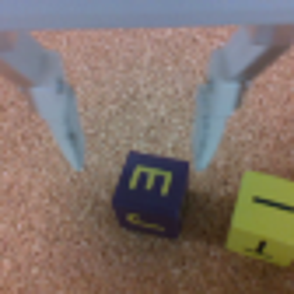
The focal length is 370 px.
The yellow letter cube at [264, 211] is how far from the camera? About 7.2 in.
